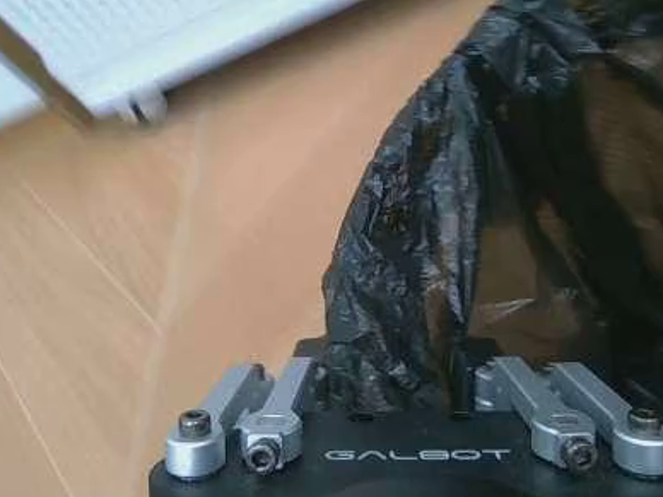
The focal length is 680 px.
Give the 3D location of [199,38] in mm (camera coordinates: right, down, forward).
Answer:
(-143, -227, 720)

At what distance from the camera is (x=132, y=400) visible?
0.601m

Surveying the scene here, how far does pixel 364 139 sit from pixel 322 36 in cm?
19.1

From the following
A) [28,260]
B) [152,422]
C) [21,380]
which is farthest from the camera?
[28,260]

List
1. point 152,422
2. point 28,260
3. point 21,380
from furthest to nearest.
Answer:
point 28,260 > point 21,380 > point 152,422

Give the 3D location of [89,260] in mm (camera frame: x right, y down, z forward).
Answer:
(-261, 12, 744)

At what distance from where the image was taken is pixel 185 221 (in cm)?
70.0

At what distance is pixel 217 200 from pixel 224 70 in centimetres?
21.6

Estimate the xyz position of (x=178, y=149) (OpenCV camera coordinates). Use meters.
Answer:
(-0.175, -0.115, 0.779)

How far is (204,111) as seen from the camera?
0.795 meters

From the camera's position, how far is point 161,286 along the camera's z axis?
0.663 m

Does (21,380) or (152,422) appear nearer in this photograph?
(152,422)

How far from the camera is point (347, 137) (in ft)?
2.122

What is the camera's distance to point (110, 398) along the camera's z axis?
2.017ft

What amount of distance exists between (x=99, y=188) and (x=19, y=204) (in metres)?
0.143

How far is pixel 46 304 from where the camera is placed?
2.418 feet

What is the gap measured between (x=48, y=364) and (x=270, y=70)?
1.283ft

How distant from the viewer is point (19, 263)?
806mm

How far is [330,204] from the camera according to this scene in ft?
1.991

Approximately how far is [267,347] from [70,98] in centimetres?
49.2

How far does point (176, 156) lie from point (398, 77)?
0.277 meters

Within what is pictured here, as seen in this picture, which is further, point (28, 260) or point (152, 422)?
point (28, 260)
